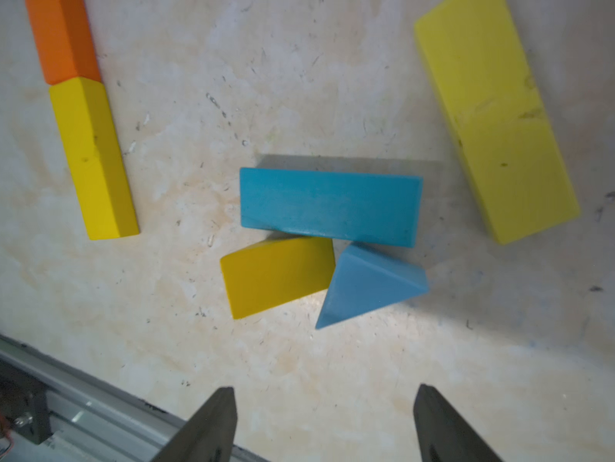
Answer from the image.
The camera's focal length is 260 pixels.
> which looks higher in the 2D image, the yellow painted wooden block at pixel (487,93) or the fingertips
In the 2D image, the yellow painted wooden block at pixel (487,93) appears higher than the fingertips.
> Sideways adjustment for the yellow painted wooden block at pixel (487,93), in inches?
Roughly 2.3 inches right.
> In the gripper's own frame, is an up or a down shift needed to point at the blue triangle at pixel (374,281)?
For pointing at the blue triangle at pixel (374,281), the required vertical shift in the tool frame is up.
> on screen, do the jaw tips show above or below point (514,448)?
The jaw tips appear above point (514,448) in the image.
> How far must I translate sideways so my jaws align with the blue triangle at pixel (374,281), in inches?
Roughly 0.8 inches right for the blue triangle at pixel (374,281).
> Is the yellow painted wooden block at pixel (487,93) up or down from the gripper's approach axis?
To aim directly at the yellow painted wooden block at pixel (487,93), the end effector must shift, in its own frame, up.
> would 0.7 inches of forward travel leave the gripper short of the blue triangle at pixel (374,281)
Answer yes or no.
Yes
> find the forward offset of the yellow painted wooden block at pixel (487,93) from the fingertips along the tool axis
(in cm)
4.6 centimetres ahead.
